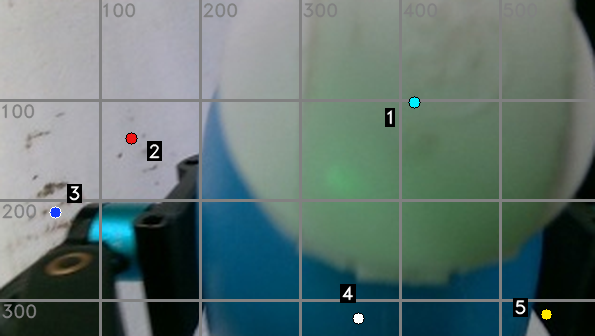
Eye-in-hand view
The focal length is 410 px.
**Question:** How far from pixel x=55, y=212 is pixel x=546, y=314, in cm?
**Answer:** 23.5 centimetres.

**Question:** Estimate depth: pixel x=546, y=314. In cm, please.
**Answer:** 8.4 centimetres.

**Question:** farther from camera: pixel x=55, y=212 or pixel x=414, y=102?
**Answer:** Pixel x=55, y=212.

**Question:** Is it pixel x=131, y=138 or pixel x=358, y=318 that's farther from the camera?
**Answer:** Pixel x=131, y=138.

